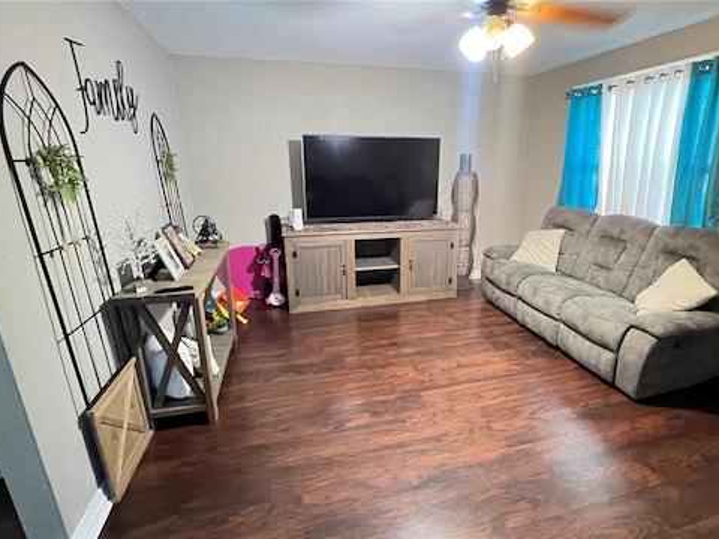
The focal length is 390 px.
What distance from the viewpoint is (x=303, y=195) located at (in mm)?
3959

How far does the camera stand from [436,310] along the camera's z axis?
11.8 feet

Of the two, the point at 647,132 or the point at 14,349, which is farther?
the point at 647,132

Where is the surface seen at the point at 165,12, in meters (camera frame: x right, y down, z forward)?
(-1.18, -1.59, 2.52)

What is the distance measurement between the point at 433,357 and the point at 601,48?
9.78 feet

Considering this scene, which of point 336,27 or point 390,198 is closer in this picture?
point 336,27

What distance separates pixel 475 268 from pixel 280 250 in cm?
229

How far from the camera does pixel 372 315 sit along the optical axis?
355 centimetres

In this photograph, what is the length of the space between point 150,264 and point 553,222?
3372mm

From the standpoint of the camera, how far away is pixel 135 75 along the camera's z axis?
102 inches

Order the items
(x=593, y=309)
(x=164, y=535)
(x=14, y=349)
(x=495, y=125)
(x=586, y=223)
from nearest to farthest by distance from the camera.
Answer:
(x=14, y=349), (x=164, y=535), (x=593, y=309), (x=586, y=223), (x=495, y=125)

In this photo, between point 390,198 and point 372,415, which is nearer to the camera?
point 372,415

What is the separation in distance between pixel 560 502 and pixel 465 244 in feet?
9.54

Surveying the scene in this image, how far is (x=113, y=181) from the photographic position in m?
2.10

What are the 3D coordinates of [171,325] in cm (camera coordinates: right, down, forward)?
(-122, 37, 270)

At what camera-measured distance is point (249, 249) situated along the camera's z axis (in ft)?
13.3

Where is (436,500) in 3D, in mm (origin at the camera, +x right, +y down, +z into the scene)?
(336, 983, 1616)

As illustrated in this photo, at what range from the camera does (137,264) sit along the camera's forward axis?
81.2 inches

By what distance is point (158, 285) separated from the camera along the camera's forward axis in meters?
2.07

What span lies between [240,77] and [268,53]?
0.38 meters

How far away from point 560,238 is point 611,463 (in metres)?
2.20

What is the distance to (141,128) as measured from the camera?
8.60ft

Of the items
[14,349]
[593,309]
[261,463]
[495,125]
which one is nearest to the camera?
[14,349]
